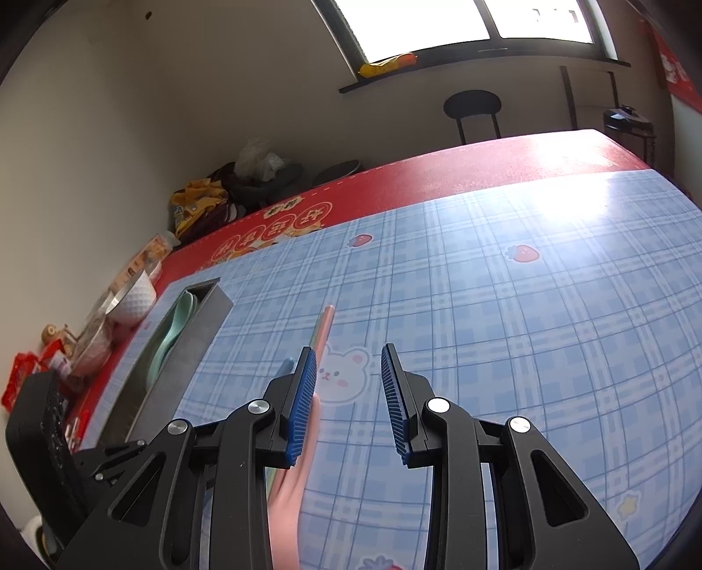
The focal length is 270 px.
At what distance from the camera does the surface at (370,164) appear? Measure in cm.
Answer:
Around 113.3 cm
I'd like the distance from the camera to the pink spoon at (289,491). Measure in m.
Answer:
Around 0.127 m
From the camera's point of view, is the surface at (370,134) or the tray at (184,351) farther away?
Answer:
The surface at (370,134)
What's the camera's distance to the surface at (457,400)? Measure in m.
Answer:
Around 0.140 m
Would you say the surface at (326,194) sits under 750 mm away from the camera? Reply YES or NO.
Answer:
YES
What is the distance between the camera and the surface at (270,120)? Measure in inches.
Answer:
Around 41.5 in
